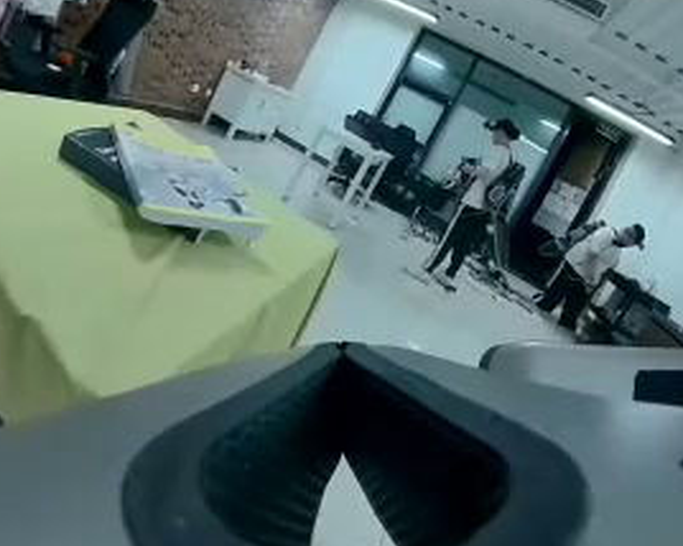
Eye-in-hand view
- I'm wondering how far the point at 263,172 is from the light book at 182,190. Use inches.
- Roughly 134.7 inches in a straight line.
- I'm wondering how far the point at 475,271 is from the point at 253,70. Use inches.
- Roughly 147.1 inches in a straight line.
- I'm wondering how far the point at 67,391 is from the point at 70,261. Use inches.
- Roughly 5.6 inches in a straight line.
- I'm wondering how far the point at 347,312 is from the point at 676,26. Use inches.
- Roughly 137.4 inches in a straight line.
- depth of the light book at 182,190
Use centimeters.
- Somewhere near 50.1 centimeters.
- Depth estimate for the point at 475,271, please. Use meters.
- Estimated at 4.521 meters.
